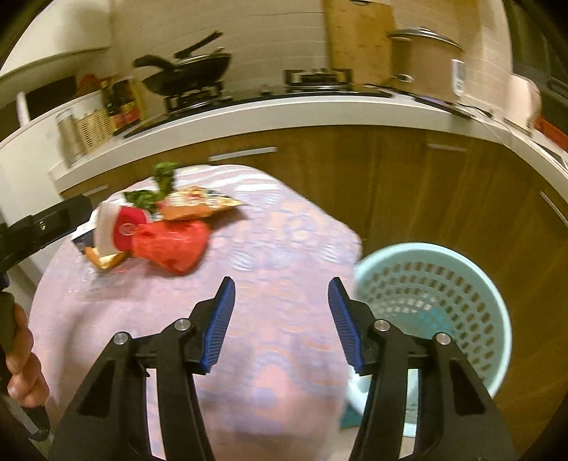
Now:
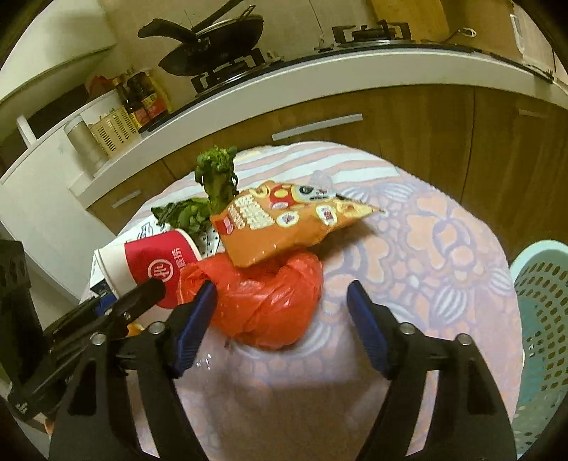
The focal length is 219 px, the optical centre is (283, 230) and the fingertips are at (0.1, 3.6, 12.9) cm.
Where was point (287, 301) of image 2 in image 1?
[188, 240]
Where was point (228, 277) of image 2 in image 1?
[161, 231]
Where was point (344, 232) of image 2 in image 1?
[228, 216]
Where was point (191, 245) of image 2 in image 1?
[144, 215]
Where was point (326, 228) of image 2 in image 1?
[211, 209]
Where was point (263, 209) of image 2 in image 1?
[183, 198]
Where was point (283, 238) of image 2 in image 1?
[188, 211]
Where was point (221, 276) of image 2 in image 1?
[158, 231]
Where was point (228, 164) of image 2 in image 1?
[171, 171]
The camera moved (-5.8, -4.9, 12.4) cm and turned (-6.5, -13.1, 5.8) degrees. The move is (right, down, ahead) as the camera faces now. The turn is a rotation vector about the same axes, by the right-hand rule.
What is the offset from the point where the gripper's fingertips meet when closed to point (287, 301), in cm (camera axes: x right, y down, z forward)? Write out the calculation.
Same point in image 1: (188, 240)
Lens distortion: small
Corrected for the turn = (188, 240) rotated by (6.5, 13.1, -5.8) degrees = (243, 222)
Disparity in y = 222 - 301 = -79 px
Pixels from centre = 222 - 230 = -8 px
Depth = (focal length * move down - pixels from centre * move ahead) / disparity = (219 * (-4.9) - (-8) * 12.4) / (-79) = (-1073.1 - (-99.2)) / (-79) = -973.9 / (-79) = 12.3 cm
Right of the camera = (x - centre x) * depth / focal length = (287 - 283) * 12.3 / 219 = 0.2 cm
Down from the camera = (y - centre y) * depth / focal length = (301 - 230) * 12.3 / 219 = 4.0 cm
From the fingertips = (right, down, depth) - fingertips = (0.2, 4.0, 12.3) - (0.1, 3.6, 12.9) = (0.1, 0.4, -0.6) cm
Would the fingertips close on that exact spot? yes
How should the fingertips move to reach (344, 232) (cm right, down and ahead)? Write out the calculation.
Same point in image 1: (228, 216)
Lens distortion: small
Corrected for the turn = (228, 216) rotated by (6.5, 13.1, -5.8) degrees = (276, 195)
Disparity in x = 276 - 344 = -68 px
Pixels from centre = 276 - 283 = -7 px
Depth = (focal length * move right - pixels from centre * move ahead) / disparity = (219 * (-5.8) - (-7) * 12.4) / (-68) = (-1270.2 - (-86.8)) / (-68) = -1183.4 / (-68) = 17.4 cm
Right of the camera ≈ 5.0 cm
Down from the camera ≈ 0.1 cm
From the fingertips = (right, down, depth) - fingertips = (5.0, 0.1, 17.4) - (0.1, 3.6, 12.9) = (4.9, -3.5, 4.5) cm
Would the fingertips close on that exact spot? no
